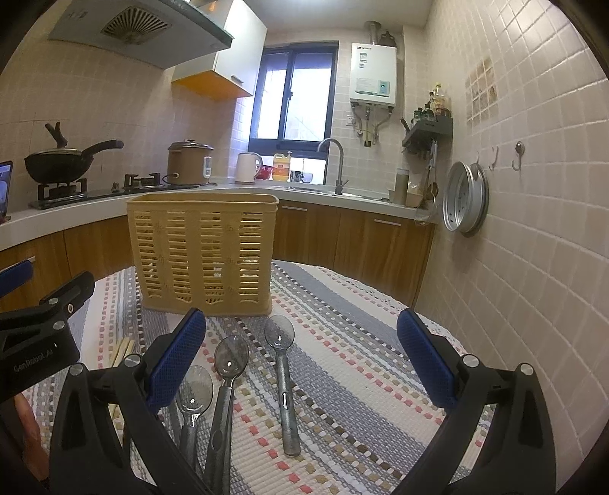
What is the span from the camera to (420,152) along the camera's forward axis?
132.6 cm

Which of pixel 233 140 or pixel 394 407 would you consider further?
pixel 233 140

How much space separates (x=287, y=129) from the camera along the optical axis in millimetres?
1826

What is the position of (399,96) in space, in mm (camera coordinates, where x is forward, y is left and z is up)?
(1392, -720, 1142)

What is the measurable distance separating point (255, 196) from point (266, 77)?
210.7 cm

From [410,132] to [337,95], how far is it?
32.96 inches

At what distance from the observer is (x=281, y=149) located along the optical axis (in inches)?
73.05

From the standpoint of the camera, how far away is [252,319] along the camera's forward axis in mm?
287

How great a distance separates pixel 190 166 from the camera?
1.104 m

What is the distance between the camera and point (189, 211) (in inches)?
9.08

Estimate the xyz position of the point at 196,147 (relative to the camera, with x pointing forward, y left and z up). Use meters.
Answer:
(1.094, 0.577, 0.547)

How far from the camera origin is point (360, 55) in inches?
51.19

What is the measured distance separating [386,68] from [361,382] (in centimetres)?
190.8

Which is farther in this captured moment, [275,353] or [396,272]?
[396,272]

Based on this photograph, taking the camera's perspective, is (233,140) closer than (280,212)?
No

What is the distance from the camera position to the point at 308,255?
1330 millimetres

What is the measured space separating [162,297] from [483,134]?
984 millimetres
